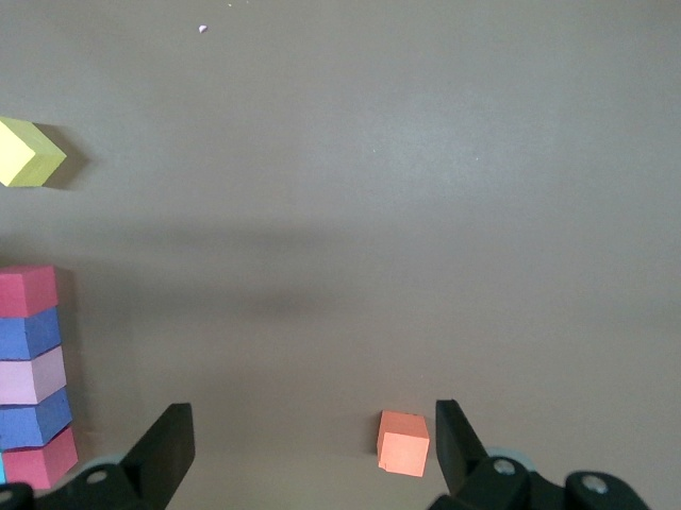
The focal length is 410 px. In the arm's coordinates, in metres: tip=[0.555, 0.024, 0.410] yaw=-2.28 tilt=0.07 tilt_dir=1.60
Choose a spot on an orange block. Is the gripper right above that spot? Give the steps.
Orange block: pixel (402, 432)
Going straight down, the gripper lands at: (347, 252)
Gap right in the picture: about 0.076 m
Gap up in the picture: about -0.243 m
Picture right, in the arm's axes = (cos(yaw), sin(yaw)) = (cos(-2.28), sin(-2.28)) = (-0.651, -0.759)
Picture up, in the arm's axes = (-sin(yaw), cos(yaw)) = (0.759, -0.651)
Move = gap right * picture right + gap up * picture up = 0.076 * (-0.651, -0.759) + (-0.243) * (0.759, -0.651) = (-0.234, 0.101) m
Target = tip + move = (0.555, 0.024) + (-0.234, 0.101) = (0.321, 0.125) m
Length of the move = sqrt((-0.234)^2 + 0.101^2) = 0.255 m
Lined up (within 0.02 m)? 0.255 >= 0.02, so no
